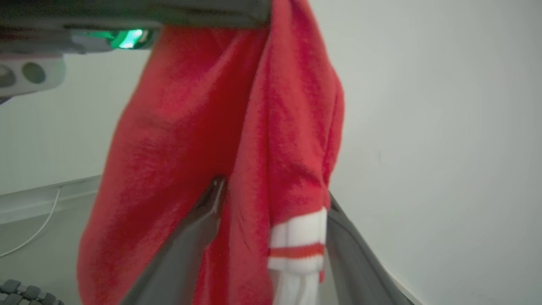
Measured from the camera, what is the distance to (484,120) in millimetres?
384

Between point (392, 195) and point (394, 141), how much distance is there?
134 mm

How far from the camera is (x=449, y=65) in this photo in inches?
15.87

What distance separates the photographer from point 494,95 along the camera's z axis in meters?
0.37

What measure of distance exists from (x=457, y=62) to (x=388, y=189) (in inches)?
11.95

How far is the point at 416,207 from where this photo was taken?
48.6cm

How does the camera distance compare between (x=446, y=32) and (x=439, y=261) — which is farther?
(x=439, y=261)

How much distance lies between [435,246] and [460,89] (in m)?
0.35

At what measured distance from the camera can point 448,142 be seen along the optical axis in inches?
16.88

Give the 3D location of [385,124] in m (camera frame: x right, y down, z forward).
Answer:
(0.275, -0.106, 0.489)

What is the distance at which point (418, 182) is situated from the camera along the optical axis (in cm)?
47.6

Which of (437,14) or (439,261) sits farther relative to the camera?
(439,261)

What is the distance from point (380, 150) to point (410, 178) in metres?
0.10

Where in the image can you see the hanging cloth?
[254,140]

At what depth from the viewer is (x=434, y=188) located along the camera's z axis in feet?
1.50

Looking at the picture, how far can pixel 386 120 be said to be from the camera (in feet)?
1.59

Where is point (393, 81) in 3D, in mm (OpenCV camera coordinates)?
(279, -199, 461)

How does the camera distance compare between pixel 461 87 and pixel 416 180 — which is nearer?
pixel 461 87
